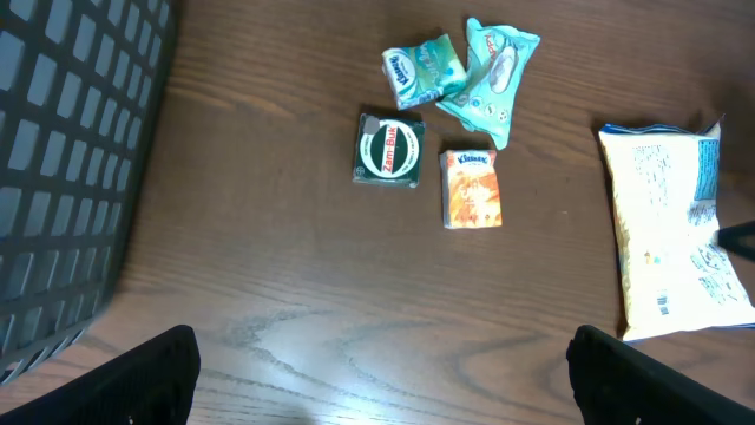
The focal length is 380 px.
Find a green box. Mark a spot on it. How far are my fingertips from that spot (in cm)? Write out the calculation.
Where the fingertips would meet: pixel (377, 348), depth: about 9.5 cm
Green box: pixel (392, 136), depth: about 36.2 cm
Ahead = object depth - fingertip depth = 36.2 - 9.5 = 26.7 cm
Right of the fingertips: about 1.2 cm
Down from the fingertips: about -10.6 cm
Straight-line distance = sqrt(ahead^2 + right^2 + down^2) = sqrt(26.7^2 + 1.2^2 + (-10.6)^2) = 28.8 cm
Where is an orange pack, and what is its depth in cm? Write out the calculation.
Pixel: (470, 182)
Edge pixels: (468, 150), (473, 226)
Span in the image = sqrt((473 - 468)^2 + (226 - 150)^2) = 76 px
True span: about 7.2 cm
Distance = focal length * true span / span in the image = 380 * 7.2 / 76 = 36.0 cm
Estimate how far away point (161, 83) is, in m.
0.352
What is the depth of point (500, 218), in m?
0.366
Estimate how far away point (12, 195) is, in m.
0.198
